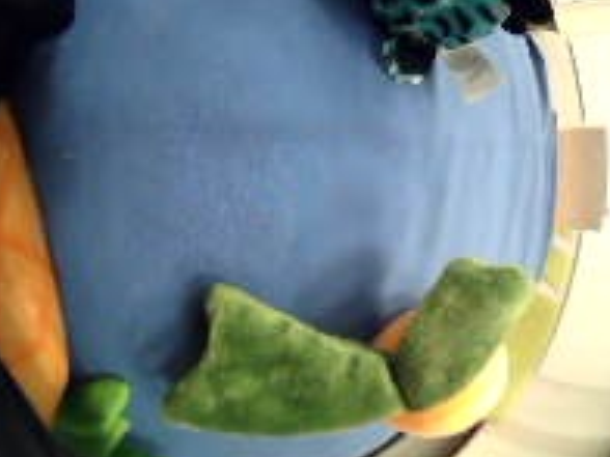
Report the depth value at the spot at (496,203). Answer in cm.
14.8 cm
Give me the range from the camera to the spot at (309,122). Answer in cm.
6.3 cm
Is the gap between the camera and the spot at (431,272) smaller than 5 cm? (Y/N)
N
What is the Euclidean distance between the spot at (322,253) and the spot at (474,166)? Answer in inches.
4.6 in
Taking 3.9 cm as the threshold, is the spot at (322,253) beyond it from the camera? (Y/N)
Y
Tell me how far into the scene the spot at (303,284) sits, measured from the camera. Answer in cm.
7.5 cm
